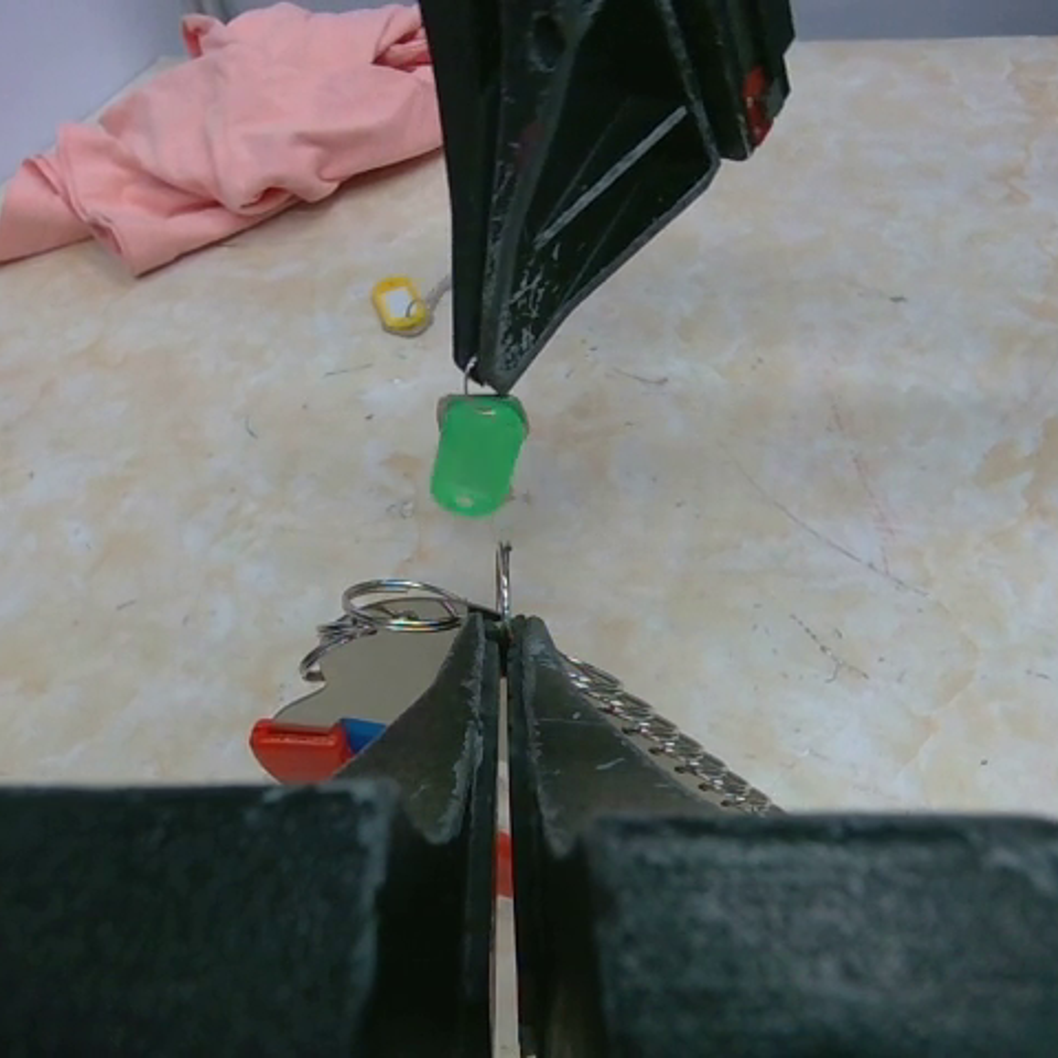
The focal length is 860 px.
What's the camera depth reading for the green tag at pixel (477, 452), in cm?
22.0 cm
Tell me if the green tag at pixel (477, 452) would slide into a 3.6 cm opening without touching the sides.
Yes
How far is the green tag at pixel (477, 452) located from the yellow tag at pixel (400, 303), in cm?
25.1 cm
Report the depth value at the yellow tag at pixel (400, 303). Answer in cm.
44.7 cm
